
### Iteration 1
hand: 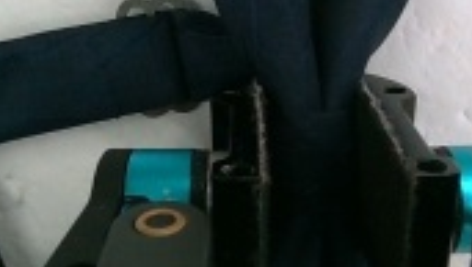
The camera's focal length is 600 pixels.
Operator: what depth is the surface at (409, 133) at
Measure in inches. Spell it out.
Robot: Three inches.
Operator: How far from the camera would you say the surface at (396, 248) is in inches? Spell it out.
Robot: Three inches.
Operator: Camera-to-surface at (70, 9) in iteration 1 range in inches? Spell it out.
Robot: Four inches.

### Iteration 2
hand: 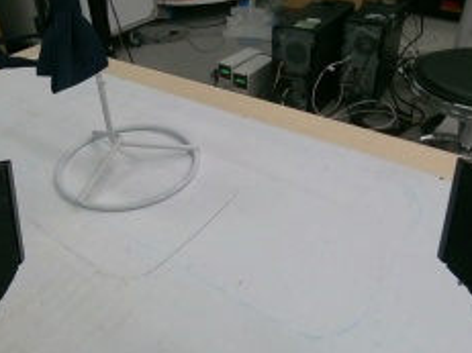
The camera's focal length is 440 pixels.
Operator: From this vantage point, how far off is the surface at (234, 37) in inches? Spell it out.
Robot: One hundred inches.
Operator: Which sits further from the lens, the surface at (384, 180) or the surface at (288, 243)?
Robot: The surface at (384, 180).
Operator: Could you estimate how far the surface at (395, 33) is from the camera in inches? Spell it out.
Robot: Sixty-eight inches.
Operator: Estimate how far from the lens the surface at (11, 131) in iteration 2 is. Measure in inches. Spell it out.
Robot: Nineteen inches.

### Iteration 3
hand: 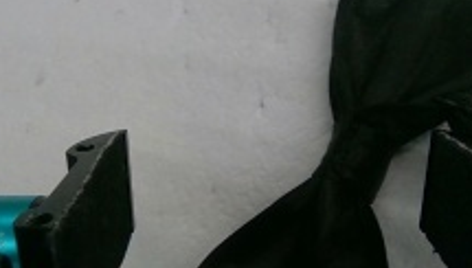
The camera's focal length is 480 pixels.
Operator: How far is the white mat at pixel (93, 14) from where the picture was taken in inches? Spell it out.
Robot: Six inches.

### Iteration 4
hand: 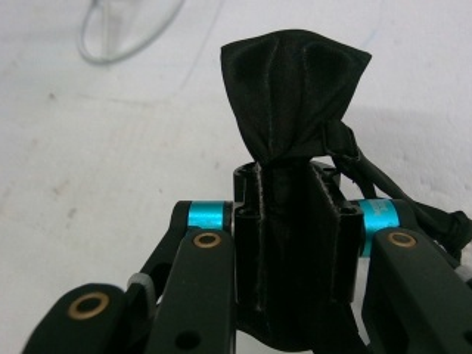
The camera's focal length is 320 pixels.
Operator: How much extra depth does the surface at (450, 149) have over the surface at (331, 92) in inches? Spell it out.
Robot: Two inches.
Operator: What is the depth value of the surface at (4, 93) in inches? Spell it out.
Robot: Fifteen inches.
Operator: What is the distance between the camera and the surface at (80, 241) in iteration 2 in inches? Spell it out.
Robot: Thirteen inches.
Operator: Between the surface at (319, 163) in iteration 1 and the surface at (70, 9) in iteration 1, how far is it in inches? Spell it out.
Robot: Two inches.
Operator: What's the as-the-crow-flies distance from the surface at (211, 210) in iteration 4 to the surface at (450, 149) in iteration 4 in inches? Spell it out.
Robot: Five inches.
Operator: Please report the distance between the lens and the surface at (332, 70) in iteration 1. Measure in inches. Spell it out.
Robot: Three inches.
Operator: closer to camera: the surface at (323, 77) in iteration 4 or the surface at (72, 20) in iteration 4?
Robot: The surface at (323, 77) in iteration 4.
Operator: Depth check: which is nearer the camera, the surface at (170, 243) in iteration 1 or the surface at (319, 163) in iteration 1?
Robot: The surface at (170, 243) in iteration 1.
